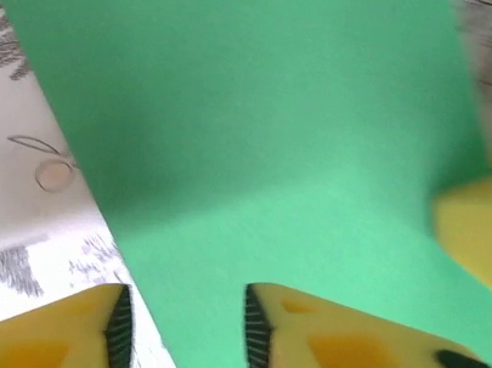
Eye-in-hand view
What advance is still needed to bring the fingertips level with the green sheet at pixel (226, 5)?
Close to 4.6 centimeters.
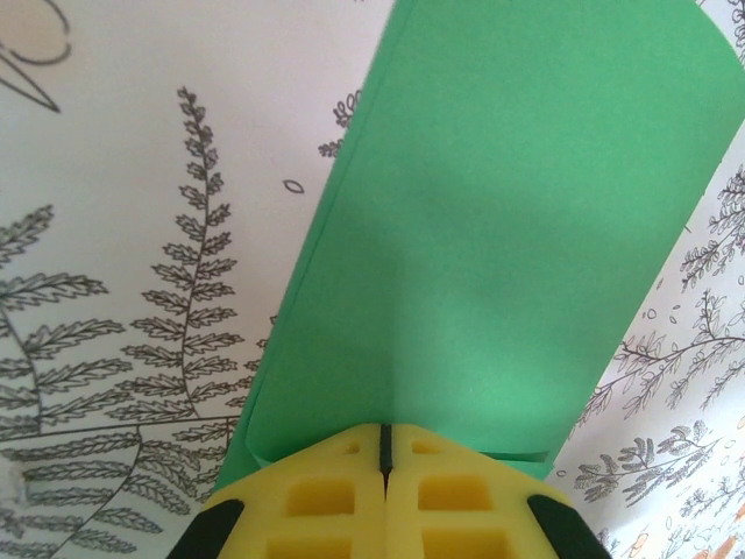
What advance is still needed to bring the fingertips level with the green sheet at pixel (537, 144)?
Close to 1.9 centimeters.
